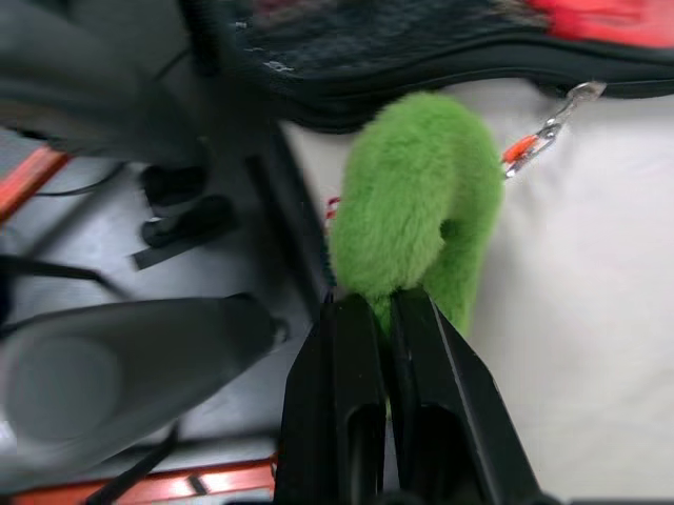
**Question:** What is the depth value of point (127, 216)? Roughly is fine.
**Answer:** The depth is 836 mm.

**Question:** how far is it point (78, 81) to point (127, 216)
Roughly is fine.
**Answer:** 572 mm or so.

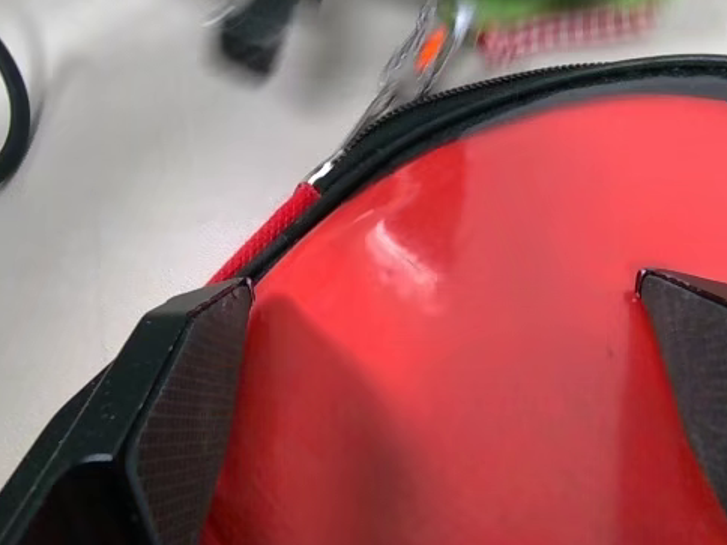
**Question:** What is the depth value of point (559, 110)? Roughly is fine.
**Answer:** The depth is 118 mm.

**Question:** how far is it point (334, 343) to point (588, 467)
Roughly is fine.
**Answer:** 45 mm or so.

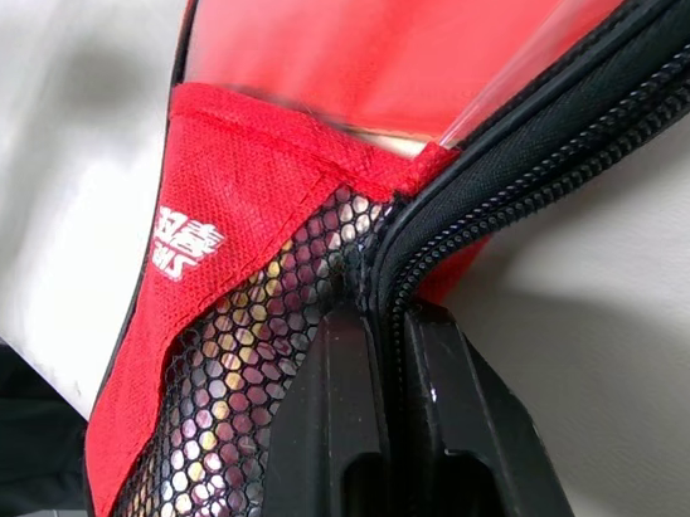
**Question:** What is the depth value of point (584, 263)? Roughly is fine.
**Answer:** The depth is 89 mm.

**Question:** how far is it point (543, 336) to point (292, 354)
Roughly is fine.
**Answer:** 47 mm or so.

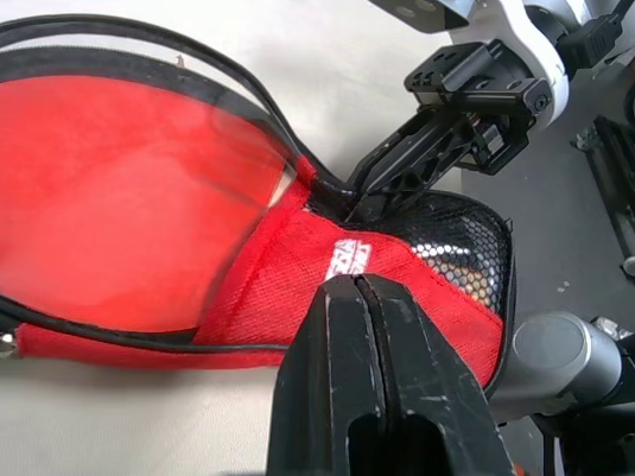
**Question:** What is the depth value of point (394, 341)? Roughly is fine.
**Answer:** The depth is 69 mm.

**Question:** how far is it point (394, 341) to point (462, 129)
Roughly is fine.
**Answer:** 164 mm or so.

